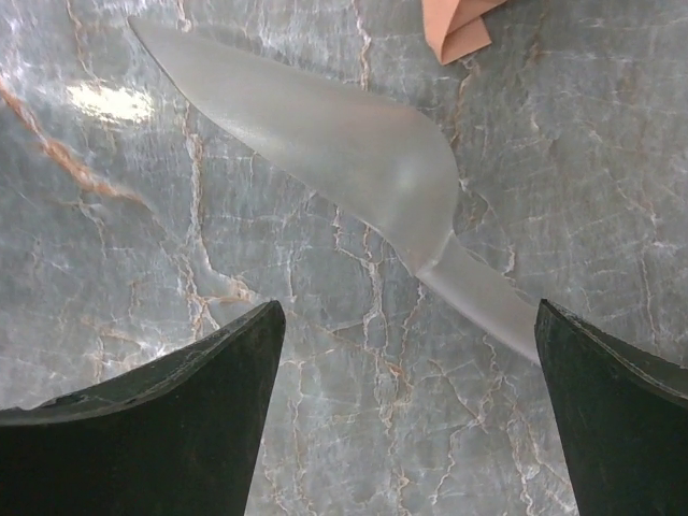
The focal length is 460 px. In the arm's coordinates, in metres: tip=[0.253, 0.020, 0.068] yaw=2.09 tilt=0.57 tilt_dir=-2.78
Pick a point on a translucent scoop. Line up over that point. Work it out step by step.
Translucent scoop: at (350, 140)
Where the gripper would land: (395, 255)
Offset right in the picture ≈ -0.017 m
Offset up in the picture ≈ 0.051 m
Picture right, in the arm's axes = (cos(yaw), sin(yaw)) = (cos(2.09), sin(2.09)) = (-0.496, 0.868)
Picture up, in the arm's axes = (-sin(yaw), cos(yaw)) = (-0.868, -0.496)
Move = offset right × picture right + offset up × picture up = -0.017 × (-0.496, 0.868) + 0.051 × (-0.868, -0.496) = (-0.036, -0.040) m
New position = tip + move = (0.253, 0.020) + (-0.036, -0.040) = (0.217, -0.020) m
Length of the move = √((-0.036)² + (-0.040)²) = 0.054 m
Lined up already (within 0.02 m)? 0.054 ≥ 0.02, so no
